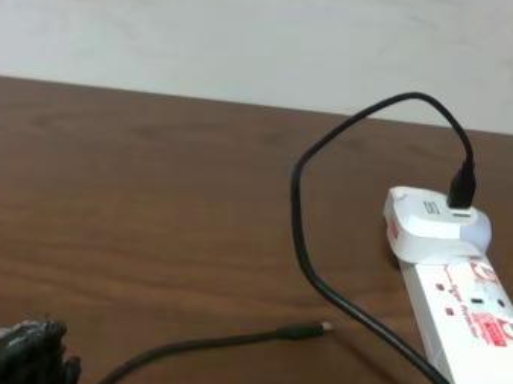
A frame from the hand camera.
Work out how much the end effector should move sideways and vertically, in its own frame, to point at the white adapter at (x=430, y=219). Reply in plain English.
The gripper should go 9 centimeters to the right and 10 centimeters down.
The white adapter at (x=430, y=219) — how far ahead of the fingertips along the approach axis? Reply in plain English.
Still 24 centimeters.
